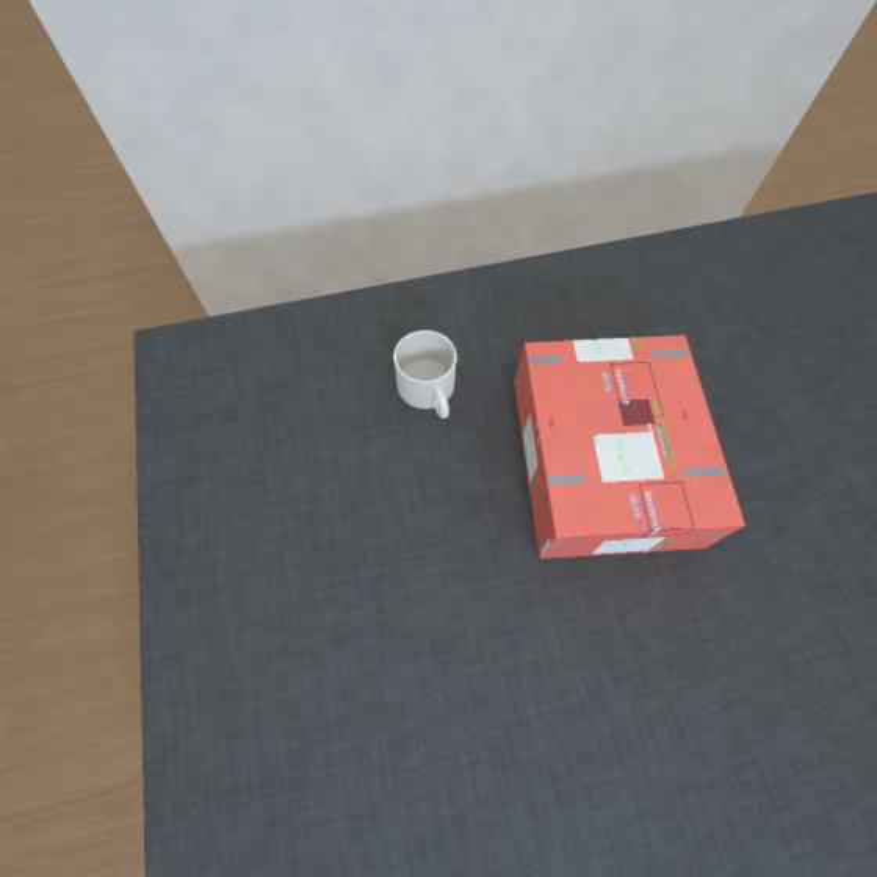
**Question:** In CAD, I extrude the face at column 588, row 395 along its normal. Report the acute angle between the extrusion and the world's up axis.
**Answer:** Approximately 0 degrees

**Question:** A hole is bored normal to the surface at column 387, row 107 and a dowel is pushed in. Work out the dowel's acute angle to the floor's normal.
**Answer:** Approximately 90 degrees

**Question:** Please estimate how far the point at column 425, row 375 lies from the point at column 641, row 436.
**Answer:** Approximately 10.6 inches

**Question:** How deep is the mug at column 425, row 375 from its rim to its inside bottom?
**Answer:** Approximately 2.3 inches

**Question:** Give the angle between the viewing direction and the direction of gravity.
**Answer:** Approximately 26 degrees

